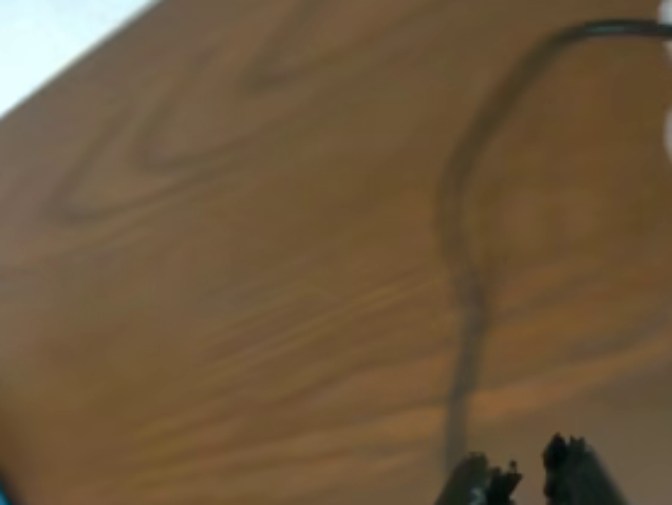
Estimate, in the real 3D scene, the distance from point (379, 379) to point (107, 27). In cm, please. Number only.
34.2
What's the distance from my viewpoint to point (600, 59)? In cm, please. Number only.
35.5
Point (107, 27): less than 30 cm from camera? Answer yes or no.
No.
